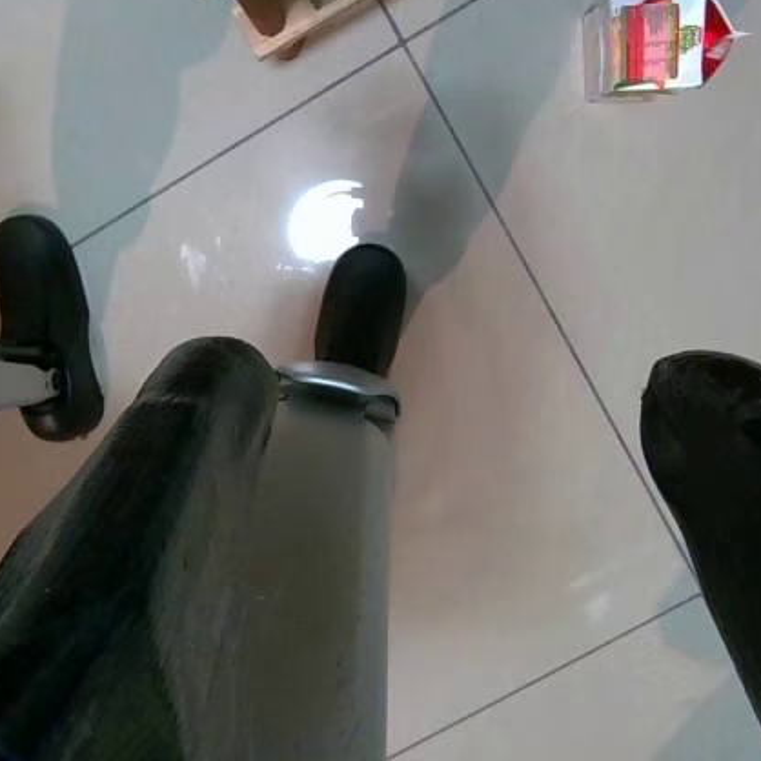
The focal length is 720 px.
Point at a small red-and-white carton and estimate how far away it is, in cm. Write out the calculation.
Position in the image: (652, 42)
Edge pixels: (585, 49), (741, 37)
Span in pixels = sqrt((741 - 585)^2 + (49 - 37)^2) = 156 px
Physical span ≈ 11.4 cm
Depth = focal length * physical span / span in pixels = 720 * 11.4 / 156 = 52.6 cm
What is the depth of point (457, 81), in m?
0.598
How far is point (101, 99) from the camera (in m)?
0.597
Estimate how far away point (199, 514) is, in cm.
6.7
